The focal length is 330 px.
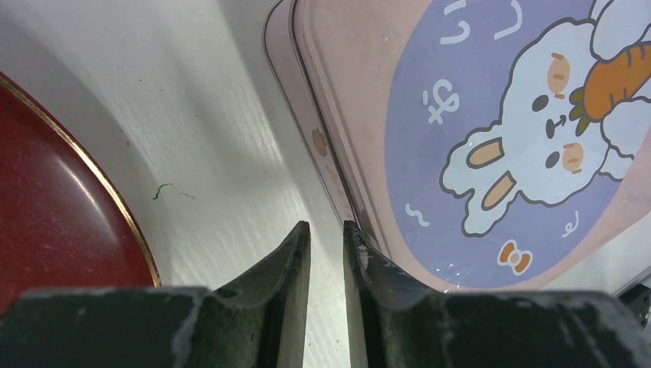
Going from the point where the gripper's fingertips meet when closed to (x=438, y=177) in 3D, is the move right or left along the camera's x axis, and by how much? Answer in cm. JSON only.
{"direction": "right", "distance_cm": 4.8}

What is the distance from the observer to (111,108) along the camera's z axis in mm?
136

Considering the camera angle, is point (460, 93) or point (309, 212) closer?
point (460, 93)

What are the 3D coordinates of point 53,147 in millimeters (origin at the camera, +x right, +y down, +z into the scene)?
(-109, -15, 129)

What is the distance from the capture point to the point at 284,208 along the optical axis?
180 millimetres

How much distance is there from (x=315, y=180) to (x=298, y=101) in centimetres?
5.3

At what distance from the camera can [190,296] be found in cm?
3.4

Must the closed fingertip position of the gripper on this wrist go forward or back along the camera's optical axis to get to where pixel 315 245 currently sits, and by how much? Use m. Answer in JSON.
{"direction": "forward", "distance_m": 0.045}

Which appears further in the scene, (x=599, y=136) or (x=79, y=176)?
(x=599, y=136)

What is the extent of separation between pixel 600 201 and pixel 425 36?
14.8 centimetres

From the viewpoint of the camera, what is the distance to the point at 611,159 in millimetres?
176

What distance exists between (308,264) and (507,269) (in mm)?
112

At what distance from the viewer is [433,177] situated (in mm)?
139

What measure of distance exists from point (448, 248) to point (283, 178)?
8.9cm

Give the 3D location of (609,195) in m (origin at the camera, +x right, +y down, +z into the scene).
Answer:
(0.157, 0.006, 0.185)

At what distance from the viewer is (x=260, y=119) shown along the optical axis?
6.35 inches

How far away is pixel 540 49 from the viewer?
137 millimetres

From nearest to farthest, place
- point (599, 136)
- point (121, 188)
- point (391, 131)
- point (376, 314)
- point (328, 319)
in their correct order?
point (376, 314) → point (391, 131) → point (121, 188) → point (599, 136) → point (328, 319)

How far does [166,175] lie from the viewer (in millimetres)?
152

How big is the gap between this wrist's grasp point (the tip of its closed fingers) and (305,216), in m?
0.039

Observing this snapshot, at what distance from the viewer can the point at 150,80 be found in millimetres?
139

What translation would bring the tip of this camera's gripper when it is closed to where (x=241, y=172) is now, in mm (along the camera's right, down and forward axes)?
(-42, -25, 16)

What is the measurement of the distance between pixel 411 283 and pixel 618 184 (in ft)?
0.582

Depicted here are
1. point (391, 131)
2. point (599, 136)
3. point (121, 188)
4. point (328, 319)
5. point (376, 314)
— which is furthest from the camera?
point (328, 319)

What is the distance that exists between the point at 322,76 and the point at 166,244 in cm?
11.4

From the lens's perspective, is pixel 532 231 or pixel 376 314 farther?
pixel 532 231

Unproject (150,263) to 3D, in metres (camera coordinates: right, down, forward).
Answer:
(-0.082, 0.036, 0.150)
